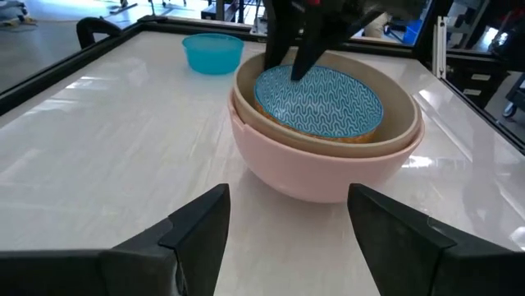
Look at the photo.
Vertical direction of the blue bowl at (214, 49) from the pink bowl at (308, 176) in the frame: up
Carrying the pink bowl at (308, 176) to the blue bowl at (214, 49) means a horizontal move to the left in the frame.
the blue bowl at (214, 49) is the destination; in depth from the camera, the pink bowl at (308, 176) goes farther
